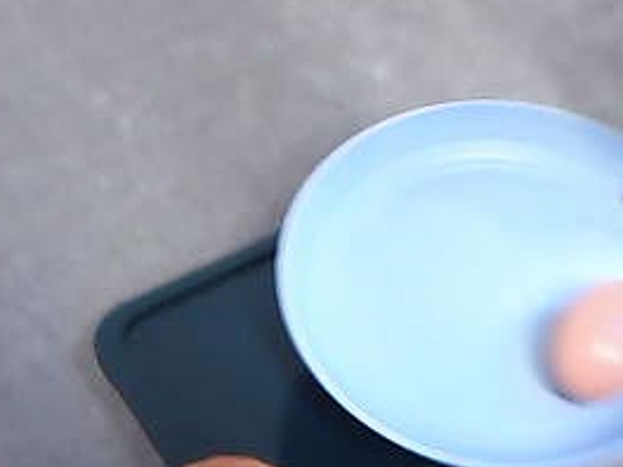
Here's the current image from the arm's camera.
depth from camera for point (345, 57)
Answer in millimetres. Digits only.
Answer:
697
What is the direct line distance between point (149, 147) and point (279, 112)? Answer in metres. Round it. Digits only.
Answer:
0.08
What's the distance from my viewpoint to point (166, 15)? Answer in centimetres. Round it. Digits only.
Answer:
72
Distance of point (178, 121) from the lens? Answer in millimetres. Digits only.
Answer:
659
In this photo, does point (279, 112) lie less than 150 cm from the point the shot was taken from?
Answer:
Yes.
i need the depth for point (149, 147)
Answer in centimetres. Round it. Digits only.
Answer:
64
